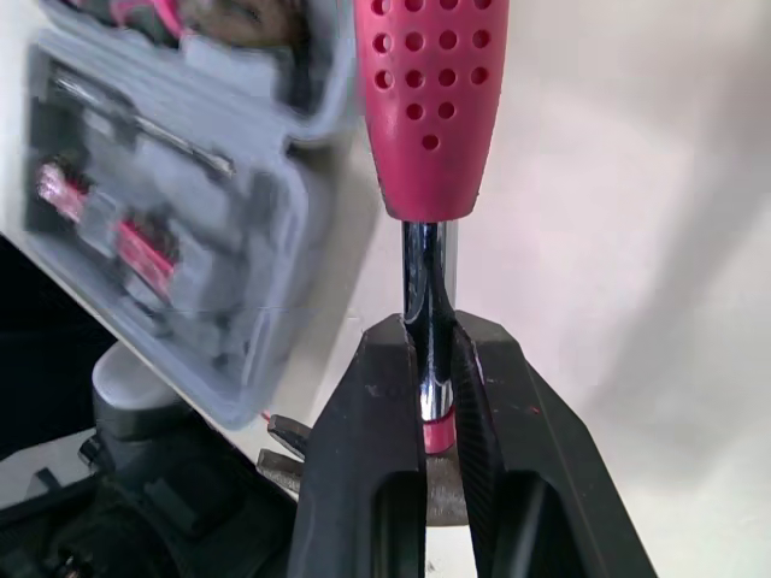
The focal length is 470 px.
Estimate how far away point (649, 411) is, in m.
0.134
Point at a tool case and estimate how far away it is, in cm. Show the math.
Position in the image: (181, 161)
Edges: (182, 391), (194, 32)
Size in the image = sqrt((194 - 182)**2 + (391 - 32)**2) = 359 px
Real size ~ 15.8 cm
Distance from the camera = focal length * real size / size in the image = 470 * 15.8 / 359 = 20.7 cm
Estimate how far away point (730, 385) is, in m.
0.123
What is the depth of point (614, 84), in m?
0.123
